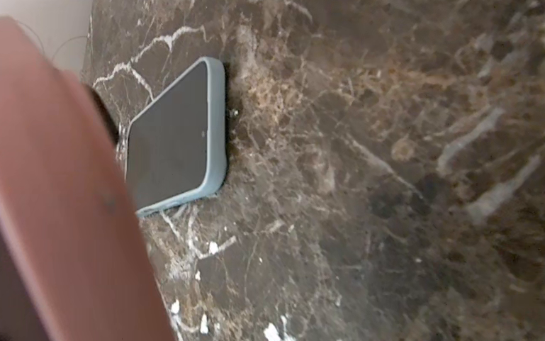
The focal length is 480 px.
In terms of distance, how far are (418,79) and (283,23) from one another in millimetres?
84

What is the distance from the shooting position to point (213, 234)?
263 millimetres

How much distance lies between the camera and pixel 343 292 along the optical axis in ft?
0.595

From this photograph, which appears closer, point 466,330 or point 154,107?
point 466,330

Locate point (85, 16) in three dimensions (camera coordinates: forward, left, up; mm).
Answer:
(641, 272, 209)

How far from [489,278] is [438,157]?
1.34 inches

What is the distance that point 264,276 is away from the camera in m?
0.220

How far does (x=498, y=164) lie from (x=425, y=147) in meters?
0.023

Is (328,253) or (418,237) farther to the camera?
(328,253)

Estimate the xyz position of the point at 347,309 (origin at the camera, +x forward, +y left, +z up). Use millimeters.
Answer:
(179, -24, -45)

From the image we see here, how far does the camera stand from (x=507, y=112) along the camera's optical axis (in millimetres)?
139

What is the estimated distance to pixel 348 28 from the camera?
0.190 meters

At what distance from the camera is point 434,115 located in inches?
6.16

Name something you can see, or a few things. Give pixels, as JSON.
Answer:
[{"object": "pink phone case", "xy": [64, 233]}]

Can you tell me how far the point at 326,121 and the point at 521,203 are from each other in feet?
0.255

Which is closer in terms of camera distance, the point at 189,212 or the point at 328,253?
the point at 328,253

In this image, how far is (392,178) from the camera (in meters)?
0.168

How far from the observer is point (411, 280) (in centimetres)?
15.8
